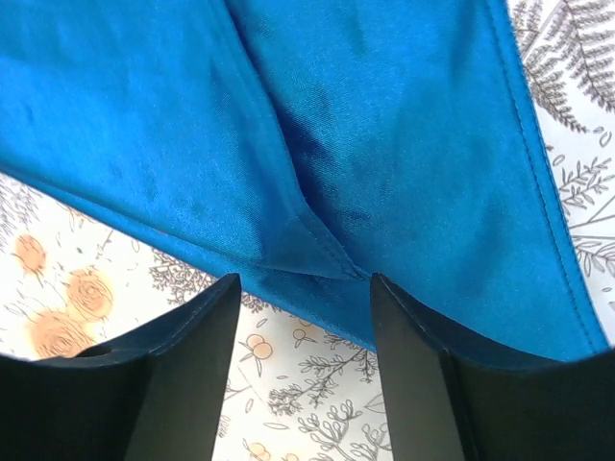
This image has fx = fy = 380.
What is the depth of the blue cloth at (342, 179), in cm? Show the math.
Physical span ≈ 23.8 cm
Endpoints: (19, 179), (551, 179)
Span in the image = 551 - 19 = 532 px
Depth = focal length · physical span / span in the image = 380 · 23.8 / 532 = 17.0 cm
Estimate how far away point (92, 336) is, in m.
0.211
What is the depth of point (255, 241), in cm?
16.9
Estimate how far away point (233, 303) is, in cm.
13.6
